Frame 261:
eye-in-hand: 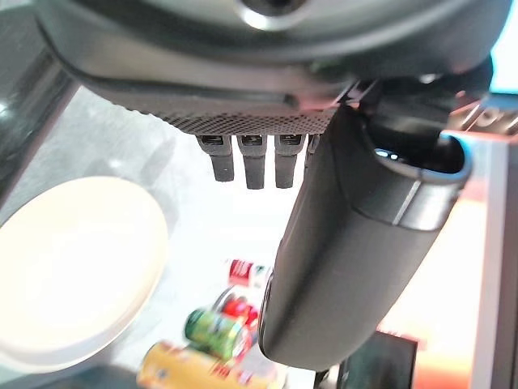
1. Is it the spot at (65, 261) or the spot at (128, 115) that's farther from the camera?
spot at (128, 115)
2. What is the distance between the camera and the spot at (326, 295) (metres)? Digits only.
0.061
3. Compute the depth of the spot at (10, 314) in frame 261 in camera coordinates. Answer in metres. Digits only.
0.197
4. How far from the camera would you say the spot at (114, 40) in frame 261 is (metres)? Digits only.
0.042
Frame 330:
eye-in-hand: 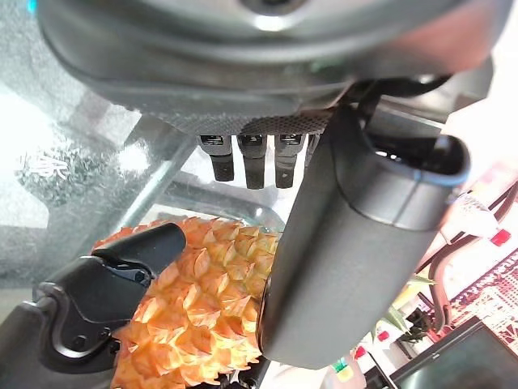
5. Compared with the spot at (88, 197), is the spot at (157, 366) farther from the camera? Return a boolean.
False
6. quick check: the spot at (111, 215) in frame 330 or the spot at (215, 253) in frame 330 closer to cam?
spot at (215, 253) in frame 330
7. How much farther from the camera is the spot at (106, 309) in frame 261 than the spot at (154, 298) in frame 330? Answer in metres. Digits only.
0.174
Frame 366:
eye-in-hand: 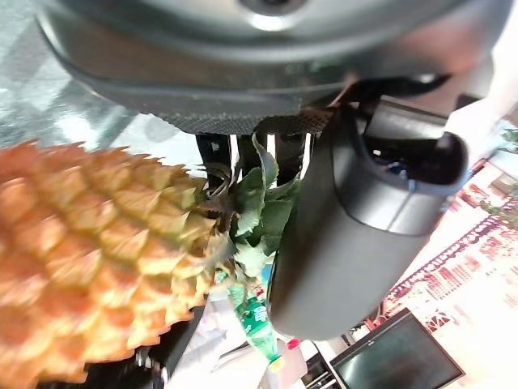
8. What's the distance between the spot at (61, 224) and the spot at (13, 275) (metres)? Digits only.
0.019
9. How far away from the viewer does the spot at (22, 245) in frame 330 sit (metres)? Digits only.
0.257
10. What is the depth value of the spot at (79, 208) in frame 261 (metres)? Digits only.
0.233
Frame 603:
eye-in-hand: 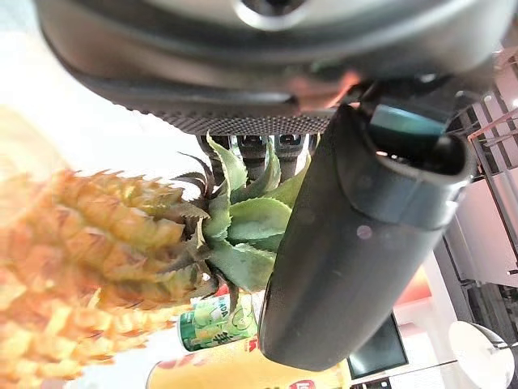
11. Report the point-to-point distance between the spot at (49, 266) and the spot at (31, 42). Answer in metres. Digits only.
0.280
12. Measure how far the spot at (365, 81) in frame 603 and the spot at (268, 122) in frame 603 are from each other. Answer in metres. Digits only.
0.038
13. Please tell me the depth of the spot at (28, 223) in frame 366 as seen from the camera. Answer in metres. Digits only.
0.079
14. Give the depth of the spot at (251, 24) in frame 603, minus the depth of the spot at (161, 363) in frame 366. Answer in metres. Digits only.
-0.089
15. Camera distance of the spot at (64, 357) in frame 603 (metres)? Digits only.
0.070
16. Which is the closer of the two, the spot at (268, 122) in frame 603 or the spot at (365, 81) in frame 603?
spot at (365, 81) in frame 603
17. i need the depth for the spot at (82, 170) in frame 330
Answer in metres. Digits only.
0.235
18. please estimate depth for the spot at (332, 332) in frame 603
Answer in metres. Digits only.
0.071
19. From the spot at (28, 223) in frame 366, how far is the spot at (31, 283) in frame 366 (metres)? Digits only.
0.020
